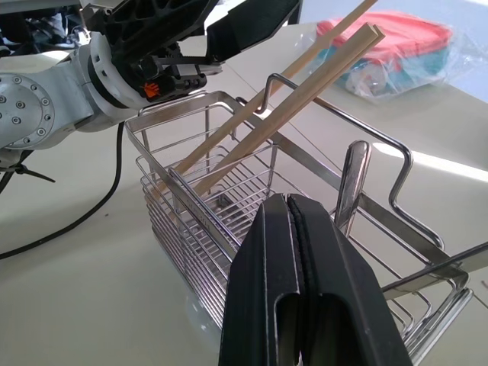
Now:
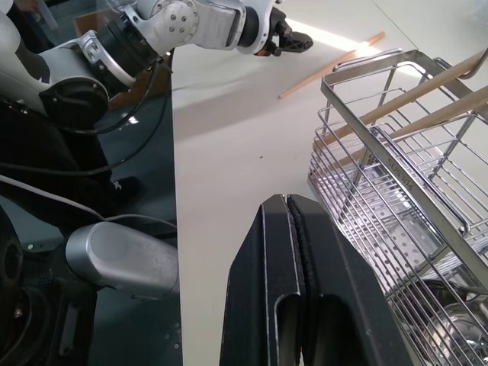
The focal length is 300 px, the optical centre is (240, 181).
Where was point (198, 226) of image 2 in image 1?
[24, 318]
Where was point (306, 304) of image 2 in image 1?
on the gripper
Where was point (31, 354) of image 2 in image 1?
out of view
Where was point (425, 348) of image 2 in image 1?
out of view
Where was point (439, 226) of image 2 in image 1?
hidden
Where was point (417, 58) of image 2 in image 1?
[225, 98]
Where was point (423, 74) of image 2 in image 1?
[232, 112]
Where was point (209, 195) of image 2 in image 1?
[42, 273]
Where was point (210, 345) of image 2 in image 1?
out of view
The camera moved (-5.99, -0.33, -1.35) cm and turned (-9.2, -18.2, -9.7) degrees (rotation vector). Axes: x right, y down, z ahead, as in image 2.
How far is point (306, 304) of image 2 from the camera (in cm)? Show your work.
Same point in image 1: it moves with the camera, so can't triangulate
Depth ≈ 6.1 cm
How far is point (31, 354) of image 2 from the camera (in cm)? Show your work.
Same point in image 1: out of view, so can't triangulate
Depth ≈ 28.5 cm
